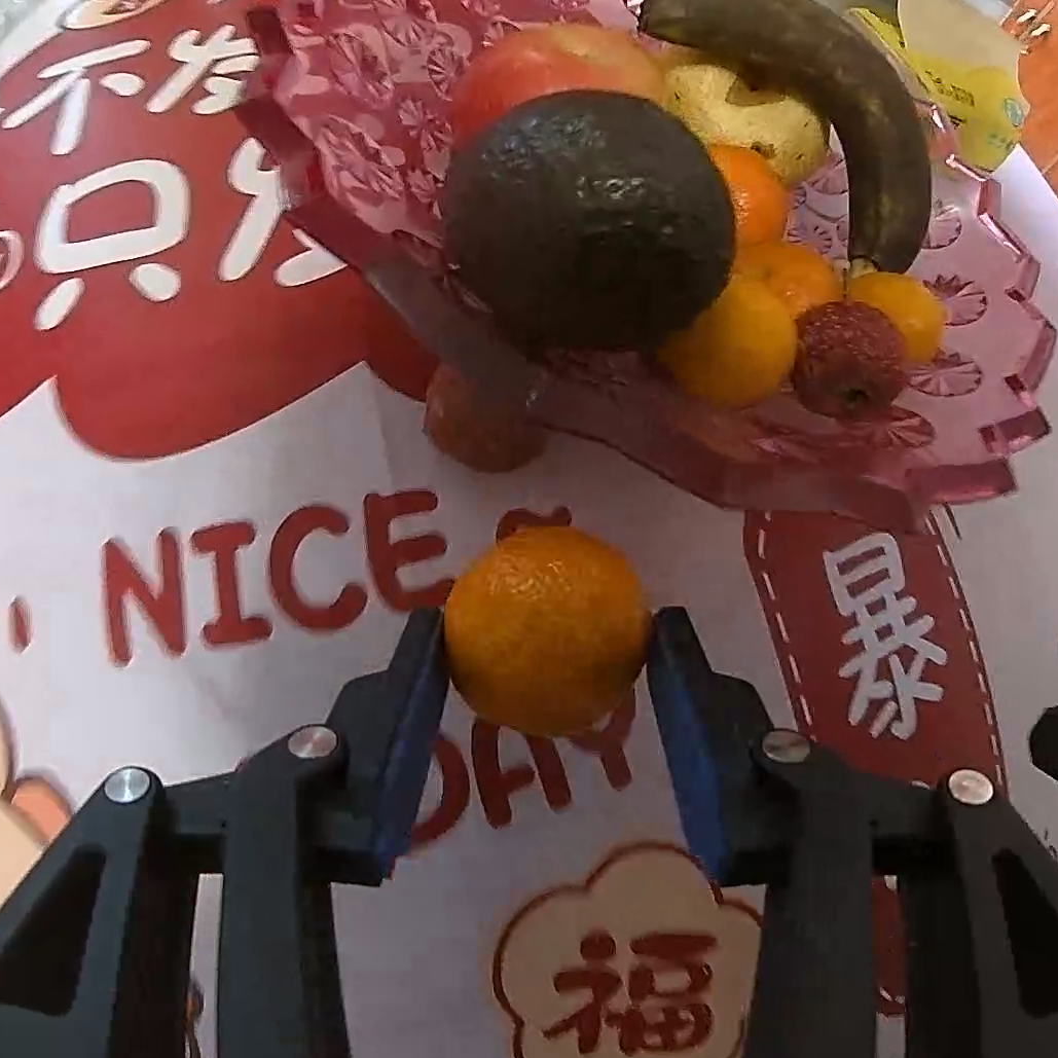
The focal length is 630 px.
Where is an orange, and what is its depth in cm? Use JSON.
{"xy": [545, 616], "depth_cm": 10.2}
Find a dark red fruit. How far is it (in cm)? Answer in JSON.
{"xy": [853, 366], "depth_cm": 14.1}
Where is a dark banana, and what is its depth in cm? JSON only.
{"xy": [774, 36], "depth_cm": 15.5}
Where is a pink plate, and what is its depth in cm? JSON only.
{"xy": [386, 17], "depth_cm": 16.6}
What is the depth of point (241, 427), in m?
0.154
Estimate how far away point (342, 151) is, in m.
0.133
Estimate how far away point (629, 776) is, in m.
0.147
